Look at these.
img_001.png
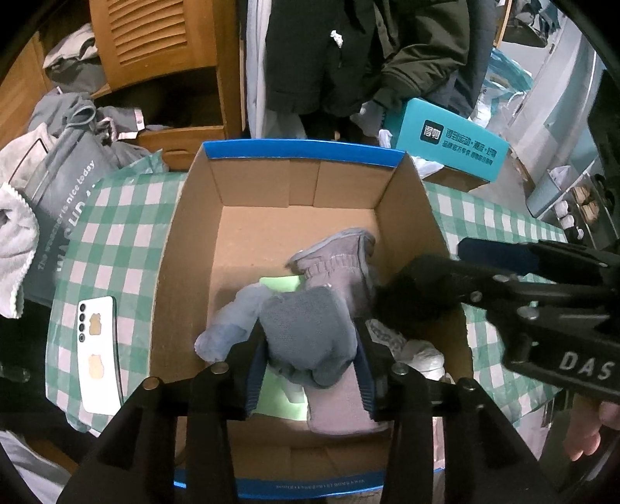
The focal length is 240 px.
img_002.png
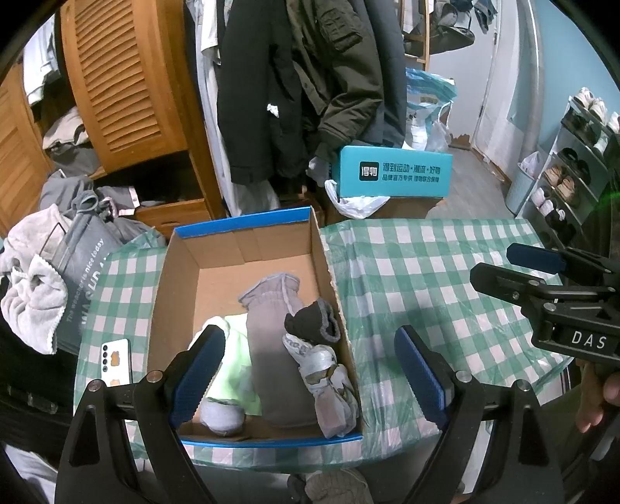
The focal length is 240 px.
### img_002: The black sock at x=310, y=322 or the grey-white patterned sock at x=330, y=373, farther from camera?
the black sock

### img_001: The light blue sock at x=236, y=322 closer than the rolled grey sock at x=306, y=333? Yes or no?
no

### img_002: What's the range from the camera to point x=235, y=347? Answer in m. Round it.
0.31 m

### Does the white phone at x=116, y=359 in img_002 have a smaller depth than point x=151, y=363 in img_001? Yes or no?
no

